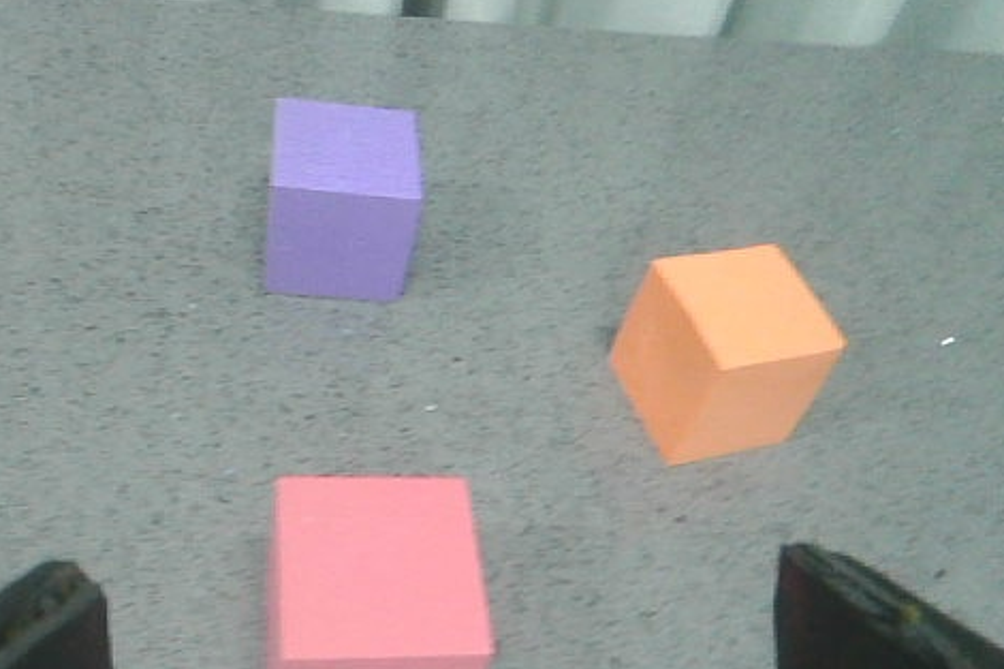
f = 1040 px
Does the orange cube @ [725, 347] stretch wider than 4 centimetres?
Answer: yes
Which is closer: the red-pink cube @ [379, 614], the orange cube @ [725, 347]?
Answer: The red-pink cube is nearer the lens.
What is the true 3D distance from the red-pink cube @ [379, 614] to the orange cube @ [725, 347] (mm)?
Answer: ~177 millimetres
